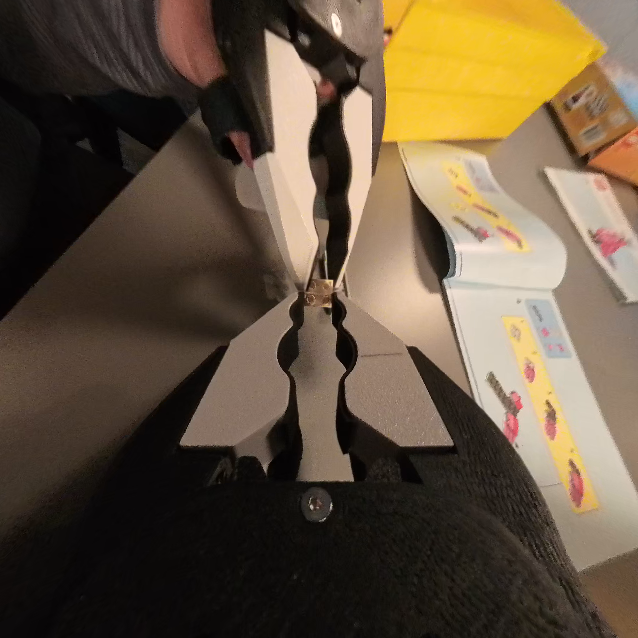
Of the surface at (600, 151) and the surface at (187, 134), the one sitting further away is the surface at (600, 151).
The depth of the surface at (204, 351) is 14.9 cm.
The camera is separated from the surface at (91, 296) by 14.2 cm.
